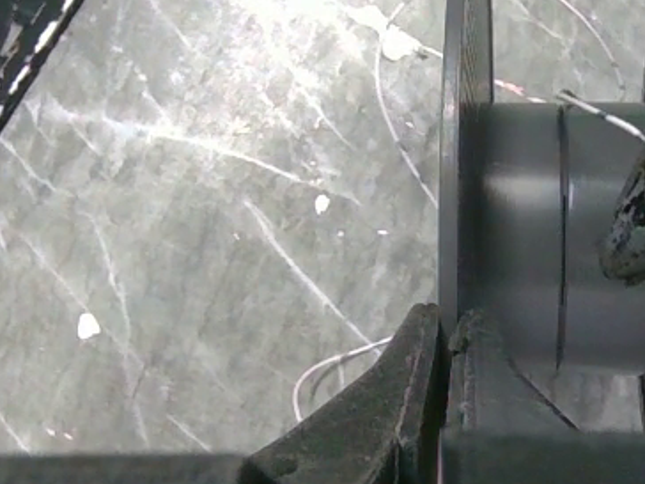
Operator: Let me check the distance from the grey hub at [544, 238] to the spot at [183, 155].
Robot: ~20.7 cm
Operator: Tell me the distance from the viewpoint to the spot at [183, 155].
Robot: The camera is 34.8 cm from the spot at [183, 155].
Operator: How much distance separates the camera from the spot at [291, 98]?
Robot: 34.7 cm.
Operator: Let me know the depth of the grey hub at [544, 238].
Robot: Approximately 17.6 cm.
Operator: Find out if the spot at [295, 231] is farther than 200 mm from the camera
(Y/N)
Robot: Y
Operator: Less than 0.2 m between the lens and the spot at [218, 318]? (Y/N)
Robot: N
